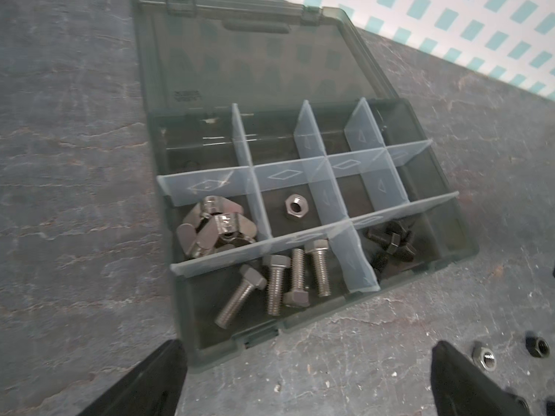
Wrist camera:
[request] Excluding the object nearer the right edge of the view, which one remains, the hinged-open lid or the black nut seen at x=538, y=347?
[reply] The hinged-open lid
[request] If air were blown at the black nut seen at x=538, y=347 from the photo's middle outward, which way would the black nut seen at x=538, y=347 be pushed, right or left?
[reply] Right
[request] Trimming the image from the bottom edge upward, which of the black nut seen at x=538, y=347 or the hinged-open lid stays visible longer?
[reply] The hinged-open lid
